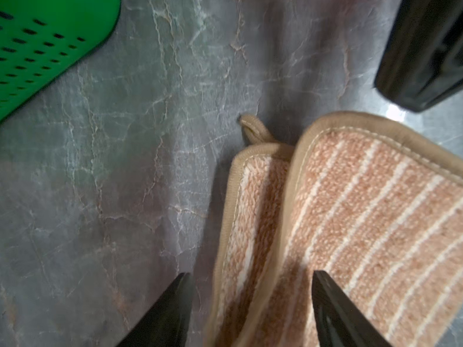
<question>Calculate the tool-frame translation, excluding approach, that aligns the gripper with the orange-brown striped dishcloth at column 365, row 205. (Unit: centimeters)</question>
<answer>right 5.7 cm and up 2.7 cm</answer>
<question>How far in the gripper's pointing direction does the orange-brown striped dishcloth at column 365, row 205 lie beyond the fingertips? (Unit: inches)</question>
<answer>approx. 0.8 in</answer>
